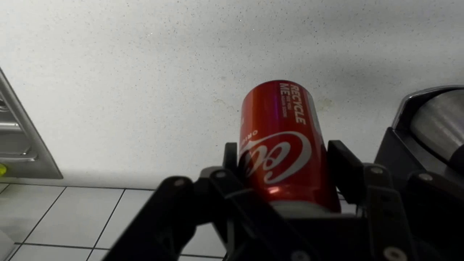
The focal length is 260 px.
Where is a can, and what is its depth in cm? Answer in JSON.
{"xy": [277, 112], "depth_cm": 16.3}
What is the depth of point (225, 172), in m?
0.124
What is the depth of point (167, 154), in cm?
74.8
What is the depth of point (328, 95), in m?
0.599
